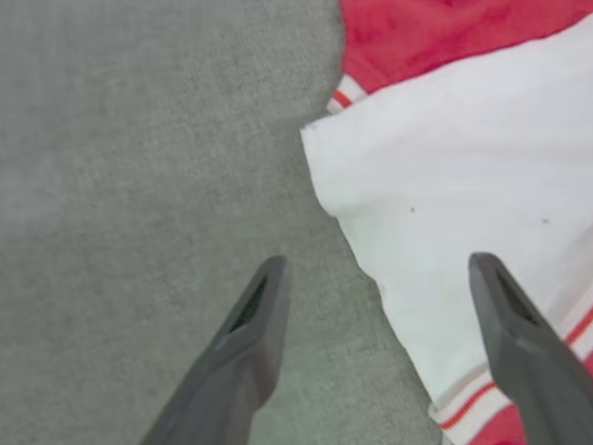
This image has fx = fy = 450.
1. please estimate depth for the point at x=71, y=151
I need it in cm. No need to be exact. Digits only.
19
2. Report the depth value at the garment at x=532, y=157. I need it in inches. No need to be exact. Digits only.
6
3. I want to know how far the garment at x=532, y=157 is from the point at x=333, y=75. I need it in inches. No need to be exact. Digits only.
3
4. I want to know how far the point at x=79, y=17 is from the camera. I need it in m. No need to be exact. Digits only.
0.20
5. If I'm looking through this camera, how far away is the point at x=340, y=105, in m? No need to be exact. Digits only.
0.16
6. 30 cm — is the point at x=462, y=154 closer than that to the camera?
yep
